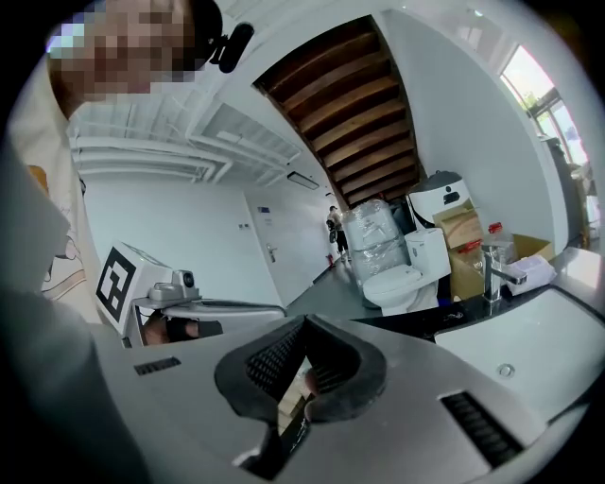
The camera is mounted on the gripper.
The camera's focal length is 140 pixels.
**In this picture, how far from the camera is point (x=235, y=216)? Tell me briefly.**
Depth: 2.03m.

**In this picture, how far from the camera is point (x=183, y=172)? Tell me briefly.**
Depth: 1.34m.

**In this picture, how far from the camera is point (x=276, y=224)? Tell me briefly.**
Depth: 2.74m.

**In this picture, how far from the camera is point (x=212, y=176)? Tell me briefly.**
Depth: 1.78m.

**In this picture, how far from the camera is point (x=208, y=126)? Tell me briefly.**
Depth: 1.21m.

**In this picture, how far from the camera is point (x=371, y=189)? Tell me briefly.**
Depth: 2.11m.

